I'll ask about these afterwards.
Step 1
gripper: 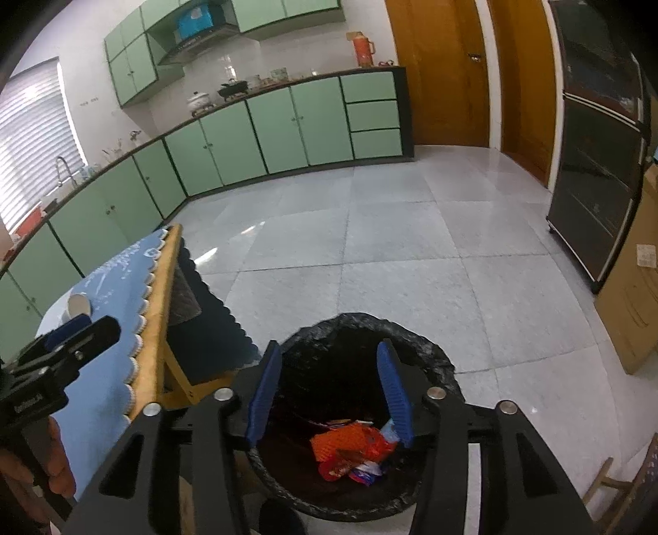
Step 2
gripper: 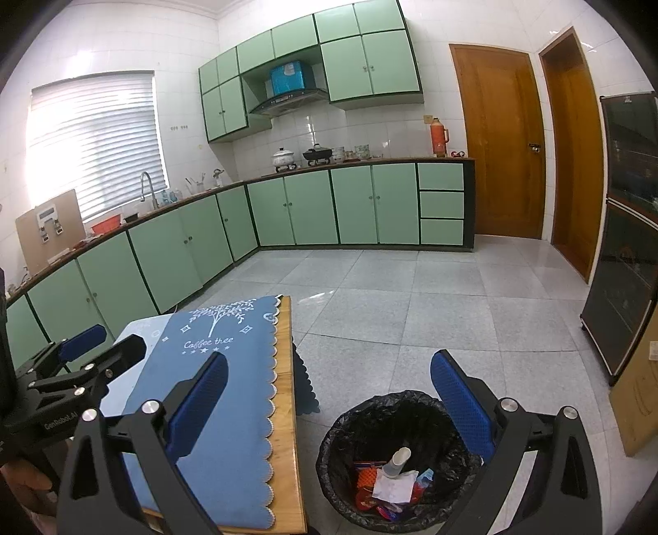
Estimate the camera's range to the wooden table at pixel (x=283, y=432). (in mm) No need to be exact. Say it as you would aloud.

three hundred fifteen millimetres

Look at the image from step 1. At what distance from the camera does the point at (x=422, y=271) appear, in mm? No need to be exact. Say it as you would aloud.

nine hundred sixteen millimetres

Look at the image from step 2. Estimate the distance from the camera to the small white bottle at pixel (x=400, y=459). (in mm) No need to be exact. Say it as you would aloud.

four hundred ninety-four millimetres

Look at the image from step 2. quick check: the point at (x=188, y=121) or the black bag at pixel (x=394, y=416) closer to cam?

the black bag at pixel (x=394, y=416)

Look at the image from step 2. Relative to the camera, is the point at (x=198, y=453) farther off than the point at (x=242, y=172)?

no

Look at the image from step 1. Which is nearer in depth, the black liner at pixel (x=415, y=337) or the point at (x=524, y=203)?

the black liner at pixel (x=415, y=337)

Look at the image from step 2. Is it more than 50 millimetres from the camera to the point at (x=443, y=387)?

yes

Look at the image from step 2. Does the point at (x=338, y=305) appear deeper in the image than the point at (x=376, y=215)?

no

